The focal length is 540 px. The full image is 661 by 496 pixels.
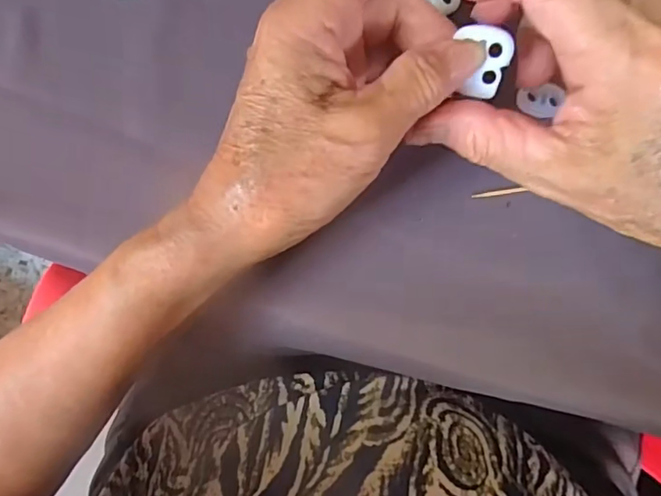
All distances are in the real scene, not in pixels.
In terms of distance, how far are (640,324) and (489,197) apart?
3.52 inches

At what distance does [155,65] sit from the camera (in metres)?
0.27

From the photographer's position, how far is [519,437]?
0.994 ft

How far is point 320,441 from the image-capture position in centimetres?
26.5

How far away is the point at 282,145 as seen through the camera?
6.97 inches

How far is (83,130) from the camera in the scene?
10.55 inches

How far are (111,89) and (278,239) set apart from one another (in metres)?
0.15

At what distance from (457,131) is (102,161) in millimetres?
175

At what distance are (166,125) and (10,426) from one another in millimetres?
156

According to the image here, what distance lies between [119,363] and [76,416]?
0.03 metres

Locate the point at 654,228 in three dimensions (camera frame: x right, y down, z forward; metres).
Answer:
(0.111, -0.007, 0.198)

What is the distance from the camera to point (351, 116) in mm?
177

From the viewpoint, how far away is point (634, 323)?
261mm

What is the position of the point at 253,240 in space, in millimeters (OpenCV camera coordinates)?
(-27, -3, 184)

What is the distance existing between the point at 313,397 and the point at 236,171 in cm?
14.7

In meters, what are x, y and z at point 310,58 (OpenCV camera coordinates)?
(-0.007, -0.062, 0.177)

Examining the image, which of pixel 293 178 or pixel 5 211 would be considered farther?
pixel 5 211

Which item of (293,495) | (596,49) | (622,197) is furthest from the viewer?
(293,495)

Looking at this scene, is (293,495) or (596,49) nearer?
(596,49)

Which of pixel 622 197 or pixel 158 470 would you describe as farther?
pixel 158 470

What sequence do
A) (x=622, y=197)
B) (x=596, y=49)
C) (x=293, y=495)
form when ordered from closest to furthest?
1. (x=596, y=49)
2. (x=622, y=197)
3. (x=293, y=495)

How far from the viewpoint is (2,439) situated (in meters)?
0.21

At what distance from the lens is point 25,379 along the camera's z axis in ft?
0.67
